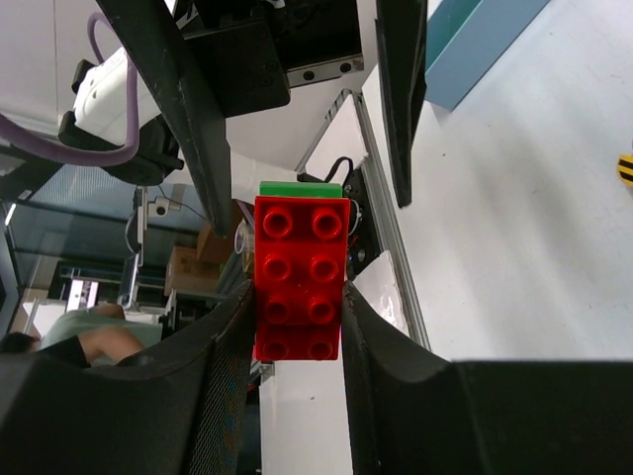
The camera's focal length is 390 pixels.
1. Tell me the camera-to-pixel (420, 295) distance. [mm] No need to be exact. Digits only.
525
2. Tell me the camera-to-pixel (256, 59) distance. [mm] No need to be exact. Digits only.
190
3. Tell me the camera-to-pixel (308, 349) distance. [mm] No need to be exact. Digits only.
142
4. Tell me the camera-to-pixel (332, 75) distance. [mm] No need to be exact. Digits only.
209
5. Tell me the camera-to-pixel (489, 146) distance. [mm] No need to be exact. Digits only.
460
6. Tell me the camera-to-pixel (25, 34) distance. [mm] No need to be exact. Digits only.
671
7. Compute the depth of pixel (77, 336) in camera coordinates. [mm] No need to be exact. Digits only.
1089
